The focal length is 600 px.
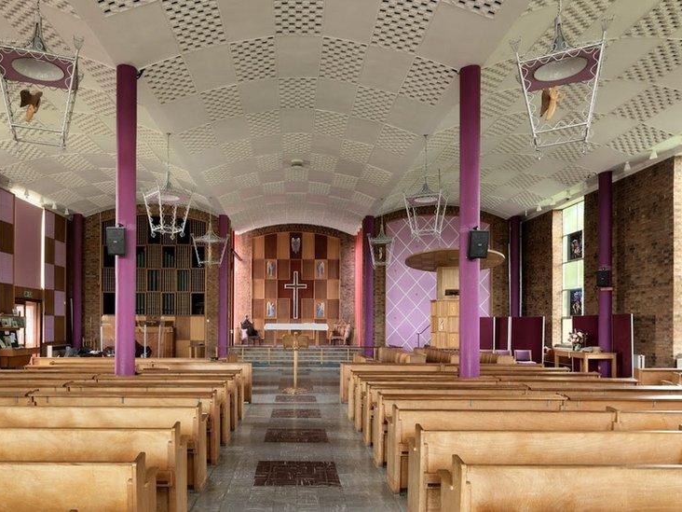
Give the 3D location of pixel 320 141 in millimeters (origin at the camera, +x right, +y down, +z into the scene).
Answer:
(-398, -2132, 11201)

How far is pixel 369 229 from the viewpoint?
17905 millimetres

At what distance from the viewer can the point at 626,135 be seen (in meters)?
10.3

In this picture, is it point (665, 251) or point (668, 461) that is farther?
point (665, 251)

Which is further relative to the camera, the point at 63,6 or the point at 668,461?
the point at 63,6

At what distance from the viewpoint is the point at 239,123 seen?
9834 mm

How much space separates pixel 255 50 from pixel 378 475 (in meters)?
5.03

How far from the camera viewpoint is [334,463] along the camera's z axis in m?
5.26

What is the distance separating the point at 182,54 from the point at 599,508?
6.28m

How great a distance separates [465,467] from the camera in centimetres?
234

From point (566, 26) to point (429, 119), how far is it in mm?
2746

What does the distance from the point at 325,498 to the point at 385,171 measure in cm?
892

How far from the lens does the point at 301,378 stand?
12854 mm

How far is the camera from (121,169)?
6.73m

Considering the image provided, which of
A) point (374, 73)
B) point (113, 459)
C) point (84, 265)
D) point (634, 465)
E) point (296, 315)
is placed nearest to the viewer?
point (634, 465)

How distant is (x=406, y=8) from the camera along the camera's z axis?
20.4 feet

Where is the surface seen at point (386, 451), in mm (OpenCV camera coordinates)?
(387, 1696, 5255)

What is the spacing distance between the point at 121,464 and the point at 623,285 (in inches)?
478

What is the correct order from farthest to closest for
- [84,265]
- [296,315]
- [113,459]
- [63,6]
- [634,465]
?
[296,315]
[84,265]
[63,6]
[113,459]
[634,465]

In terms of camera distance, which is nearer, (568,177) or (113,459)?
(113,459)

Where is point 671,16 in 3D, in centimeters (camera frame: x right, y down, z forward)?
(348, -253, 660)

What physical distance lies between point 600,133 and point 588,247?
14.2ft

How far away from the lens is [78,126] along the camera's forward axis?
10.1 metres
